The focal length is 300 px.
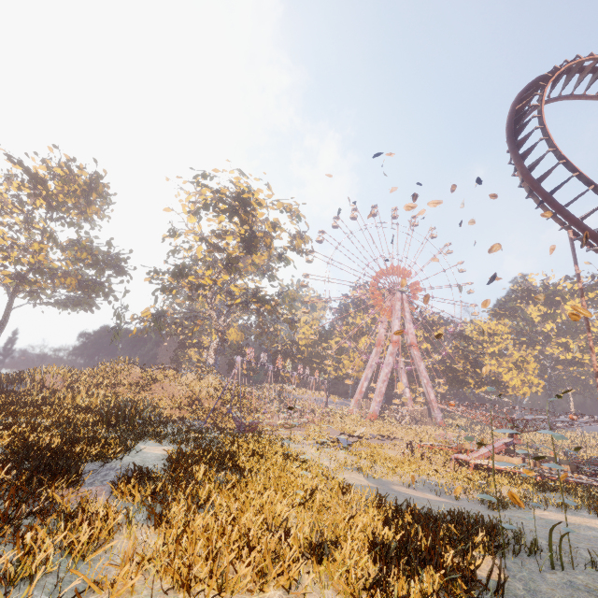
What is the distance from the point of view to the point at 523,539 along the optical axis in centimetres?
626

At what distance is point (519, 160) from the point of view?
1500 centimetres

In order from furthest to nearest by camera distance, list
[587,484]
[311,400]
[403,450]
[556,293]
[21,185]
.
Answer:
[311,400] > [556,293] > [21,185] > [403,450] > [587,484]

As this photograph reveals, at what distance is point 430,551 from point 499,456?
17729mm

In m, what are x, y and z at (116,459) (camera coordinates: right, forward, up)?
(-5.81, 9.52, -5.10)

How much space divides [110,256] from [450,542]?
5547 centimetres

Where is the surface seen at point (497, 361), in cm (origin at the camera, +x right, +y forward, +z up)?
(3592, 5409, -1124)

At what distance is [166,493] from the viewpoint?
6871 millimetres

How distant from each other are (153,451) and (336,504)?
23.6ft

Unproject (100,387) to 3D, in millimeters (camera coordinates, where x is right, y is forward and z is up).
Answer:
(-20389, 30703, -9067)

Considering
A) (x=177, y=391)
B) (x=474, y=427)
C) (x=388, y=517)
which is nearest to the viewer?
(x=388, y=517)

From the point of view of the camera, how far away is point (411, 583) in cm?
417

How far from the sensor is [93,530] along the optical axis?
4.74 m

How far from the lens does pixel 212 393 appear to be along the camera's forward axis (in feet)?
113

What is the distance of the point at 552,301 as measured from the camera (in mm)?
57031

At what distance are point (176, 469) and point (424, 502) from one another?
25.5ft

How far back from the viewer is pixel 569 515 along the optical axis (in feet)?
31.8

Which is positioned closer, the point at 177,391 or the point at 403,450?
the point at 403,450

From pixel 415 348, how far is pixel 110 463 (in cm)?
5866

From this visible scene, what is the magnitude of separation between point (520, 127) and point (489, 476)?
1842cm

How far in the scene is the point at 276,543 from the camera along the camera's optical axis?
4.55 m

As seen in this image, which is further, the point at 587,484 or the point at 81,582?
the point at 587,484
